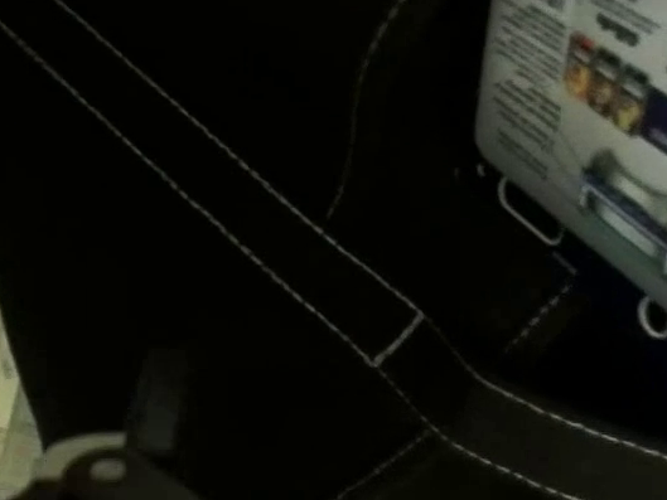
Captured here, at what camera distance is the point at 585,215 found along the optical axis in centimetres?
26.9

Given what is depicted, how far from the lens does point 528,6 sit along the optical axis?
0.251 meters

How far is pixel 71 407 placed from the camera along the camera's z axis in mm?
339

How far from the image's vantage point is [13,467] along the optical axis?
0.379 m

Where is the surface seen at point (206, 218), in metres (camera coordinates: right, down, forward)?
(-0.047, -0.012, 0.340)

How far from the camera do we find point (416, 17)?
267 mm

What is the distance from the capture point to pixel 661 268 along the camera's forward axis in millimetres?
256

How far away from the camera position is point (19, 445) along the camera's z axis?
0.385 metres

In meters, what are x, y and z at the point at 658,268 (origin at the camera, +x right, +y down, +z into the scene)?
(0.087, 0.005, 0.256)

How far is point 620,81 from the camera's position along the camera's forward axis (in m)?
0.240

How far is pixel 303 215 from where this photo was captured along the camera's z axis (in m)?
0.324

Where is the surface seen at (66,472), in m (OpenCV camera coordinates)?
(-0.033, 0.028, 0.112)
